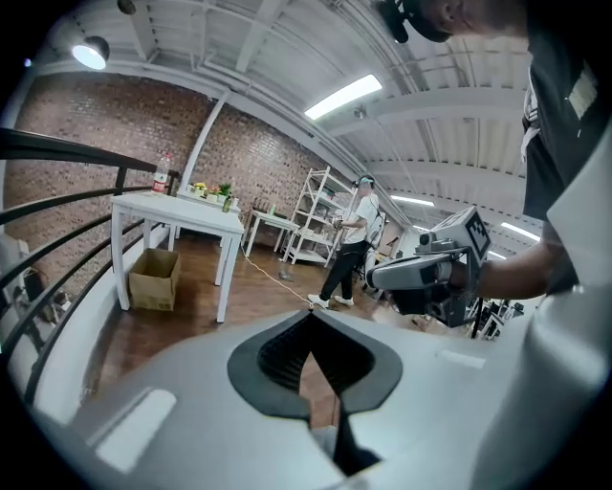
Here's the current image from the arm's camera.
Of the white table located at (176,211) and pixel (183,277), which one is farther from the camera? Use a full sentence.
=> Between pixel (183,277) and the white table located at (176,211), the one lying at greater depth is pixel (183,277).
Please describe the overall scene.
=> The scene is a large indoor room with brick walls, a pale beamed ceiling and a brown floor, seen through a fisheye lens. A table with a bottle on it stands near a railing, with a cardboard box beneath it, and a person stands near a shelving unit further back. In the foreground is part of a gripper, and another person is partly visible on the right holding a device.
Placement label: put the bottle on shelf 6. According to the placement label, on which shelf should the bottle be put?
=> Shelf 6
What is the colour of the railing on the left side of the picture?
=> Black
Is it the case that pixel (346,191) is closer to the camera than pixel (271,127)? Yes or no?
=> no
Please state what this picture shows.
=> The picture shows a wide-angle view of an indoor workspace with a gripper in the foreground, tables and shelving, and people standing nearby.
